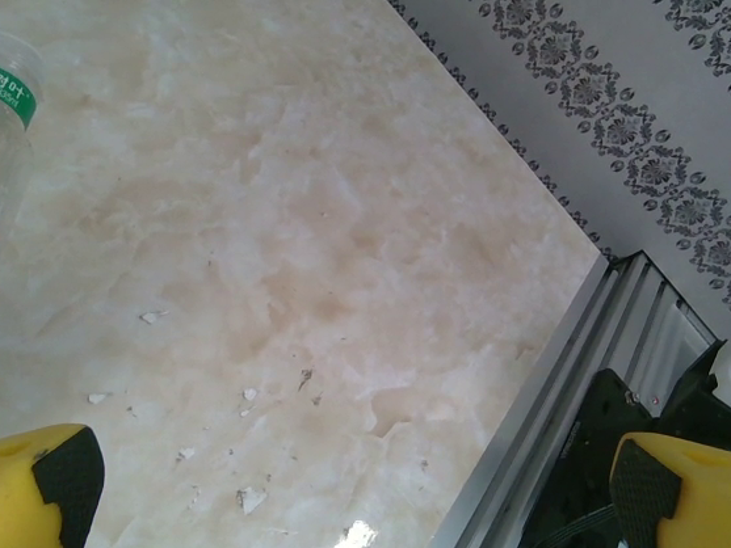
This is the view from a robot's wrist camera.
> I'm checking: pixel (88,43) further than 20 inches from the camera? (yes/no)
No
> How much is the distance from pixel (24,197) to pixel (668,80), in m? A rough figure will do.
Around 0.58 metres
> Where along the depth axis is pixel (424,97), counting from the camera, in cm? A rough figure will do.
Around 53 centimetres
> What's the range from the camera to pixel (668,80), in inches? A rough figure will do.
Around 21 inches
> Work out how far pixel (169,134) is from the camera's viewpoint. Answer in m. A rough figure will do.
Around 0.35 metres
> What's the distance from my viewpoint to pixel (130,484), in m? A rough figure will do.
Around 0.25 metres
